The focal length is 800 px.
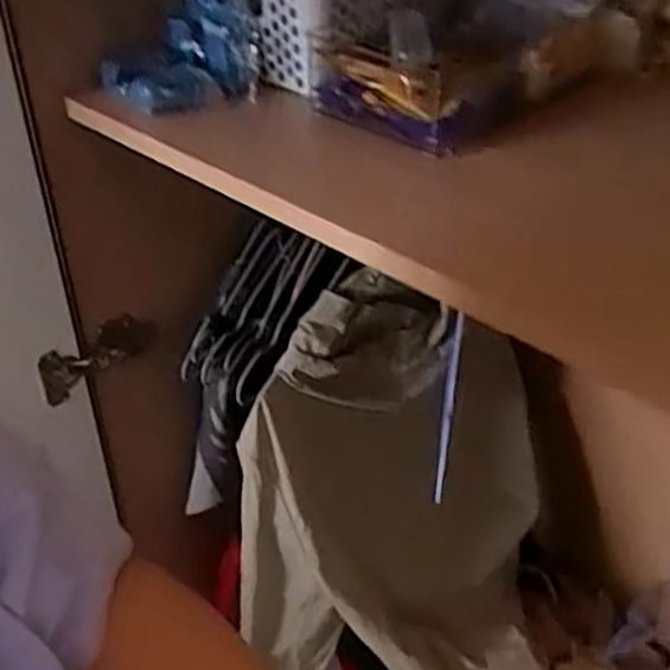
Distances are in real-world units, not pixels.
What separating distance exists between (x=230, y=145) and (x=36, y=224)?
0.23m

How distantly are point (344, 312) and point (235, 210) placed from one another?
154mm

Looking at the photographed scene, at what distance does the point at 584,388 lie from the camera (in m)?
1.00

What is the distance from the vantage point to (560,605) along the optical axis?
47.39 inches

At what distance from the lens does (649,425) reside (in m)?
1.00

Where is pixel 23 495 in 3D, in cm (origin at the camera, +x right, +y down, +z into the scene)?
(-11.3, 5.8, 28.9)

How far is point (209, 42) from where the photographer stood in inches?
25.62

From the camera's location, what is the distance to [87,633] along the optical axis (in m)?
0.31

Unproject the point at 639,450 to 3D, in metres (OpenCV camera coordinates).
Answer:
(0.398, 0.150, 1.062)

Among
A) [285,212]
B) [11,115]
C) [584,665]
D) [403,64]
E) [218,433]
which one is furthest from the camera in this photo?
[584,665]

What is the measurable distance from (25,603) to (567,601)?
41.88 inches

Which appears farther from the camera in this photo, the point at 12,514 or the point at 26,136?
the point at 26,136

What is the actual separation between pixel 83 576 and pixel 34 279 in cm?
48.8

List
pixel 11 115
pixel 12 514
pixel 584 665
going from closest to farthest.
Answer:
pixel 12 514 → pixel 11 115 → pixel 584 665

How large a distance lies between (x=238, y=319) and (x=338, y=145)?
0.31m

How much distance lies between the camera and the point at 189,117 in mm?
612

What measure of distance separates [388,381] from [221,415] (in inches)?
7.68

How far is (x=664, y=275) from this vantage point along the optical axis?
2.309ft

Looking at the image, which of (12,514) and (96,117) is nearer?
(12,514)

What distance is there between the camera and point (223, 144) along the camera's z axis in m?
0.59

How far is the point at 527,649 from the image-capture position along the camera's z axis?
1002mm

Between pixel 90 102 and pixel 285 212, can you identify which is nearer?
pixel 285 212

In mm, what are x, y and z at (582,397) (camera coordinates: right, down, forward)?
(315, 80, 1031)
